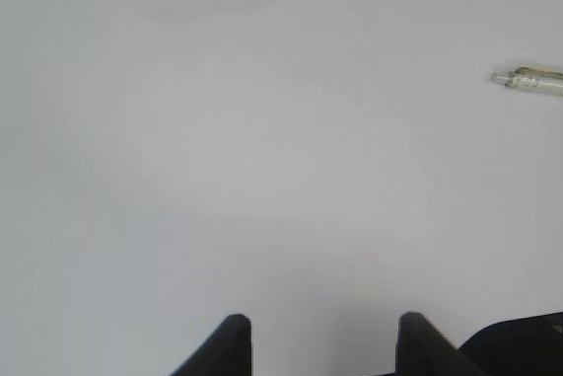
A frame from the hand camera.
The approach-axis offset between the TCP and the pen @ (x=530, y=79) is 253 mm.
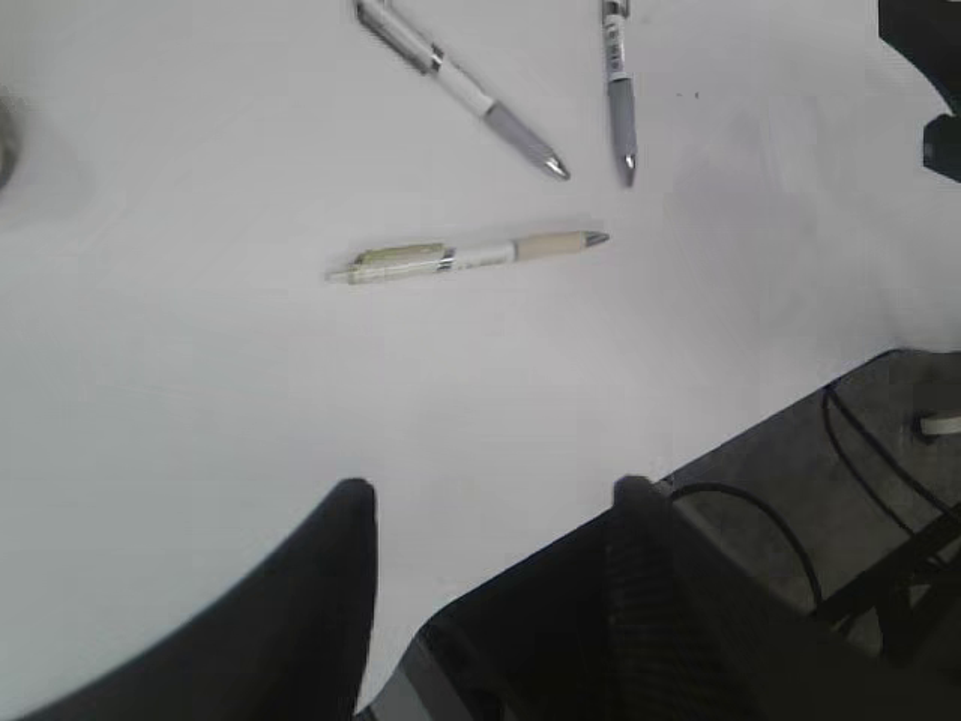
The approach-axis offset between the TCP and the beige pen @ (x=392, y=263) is 246 mm.
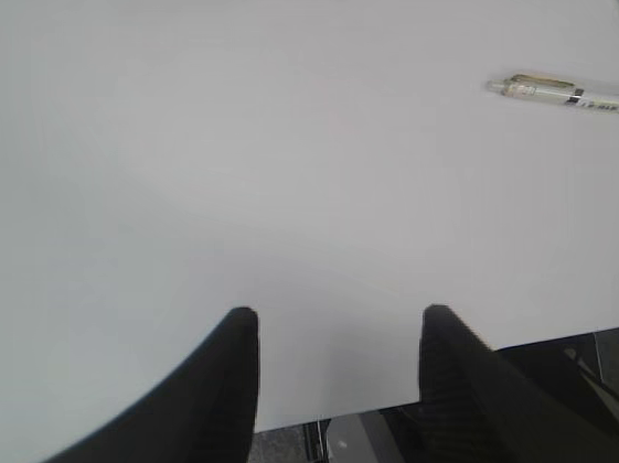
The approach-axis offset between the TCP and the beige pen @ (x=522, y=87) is 260 mm.
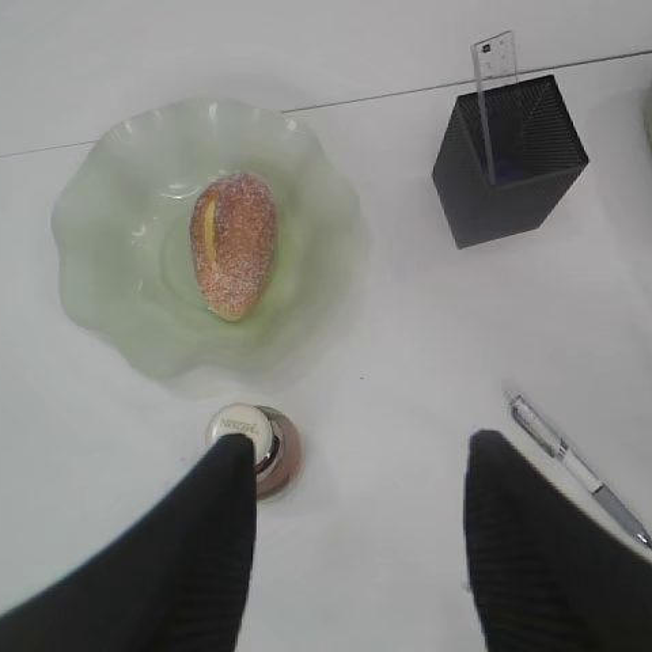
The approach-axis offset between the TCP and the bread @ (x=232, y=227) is 357 mm.
